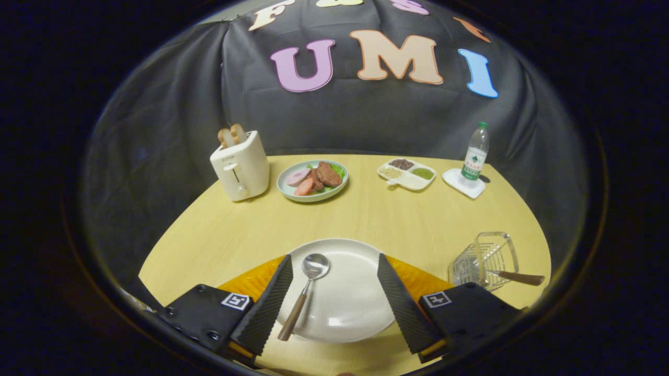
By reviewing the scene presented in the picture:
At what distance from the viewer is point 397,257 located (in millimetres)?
293

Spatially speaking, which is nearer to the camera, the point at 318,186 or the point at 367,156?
the point at 318,186

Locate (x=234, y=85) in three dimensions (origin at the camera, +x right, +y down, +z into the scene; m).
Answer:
(-0.534, -0.646, 0.579)

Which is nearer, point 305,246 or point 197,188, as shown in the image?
point 305,246

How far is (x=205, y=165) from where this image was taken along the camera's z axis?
28.62 inches

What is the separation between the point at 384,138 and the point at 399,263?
2.248ft

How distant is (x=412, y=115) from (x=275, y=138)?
0.659 m

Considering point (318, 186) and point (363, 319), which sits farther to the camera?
point (318, 186)

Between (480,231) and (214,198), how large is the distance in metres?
0.817

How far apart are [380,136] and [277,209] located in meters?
0.549

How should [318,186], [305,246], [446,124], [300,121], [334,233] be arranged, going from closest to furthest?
[305,246]
[334,233]
[318,186]
[446,124]
[300,121]

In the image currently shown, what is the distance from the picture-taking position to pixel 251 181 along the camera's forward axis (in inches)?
17.37

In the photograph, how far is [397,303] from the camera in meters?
0.083

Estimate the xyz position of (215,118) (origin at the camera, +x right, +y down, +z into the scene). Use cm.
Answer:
(-66.1, -47.3, 65.4)

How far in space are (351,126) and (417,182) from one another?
412 mm

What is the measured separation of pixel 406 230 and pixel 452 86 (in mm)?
697

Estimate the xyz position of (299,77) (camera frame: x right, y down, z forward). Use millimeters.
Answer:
(-169, -583, 559)

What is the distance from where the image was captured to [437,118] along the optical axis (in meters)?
0.567

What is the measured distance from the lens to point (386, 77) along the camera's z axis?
0.507 meters

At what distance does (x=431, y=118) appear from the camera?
0.575m

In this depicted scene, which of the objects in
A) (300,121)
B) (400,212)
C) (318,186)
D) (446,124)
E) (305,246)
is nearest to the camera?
(305,246)

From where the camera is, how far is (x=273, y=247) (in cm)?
32.6

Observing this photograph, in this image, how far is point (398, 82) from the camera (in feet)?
1.674
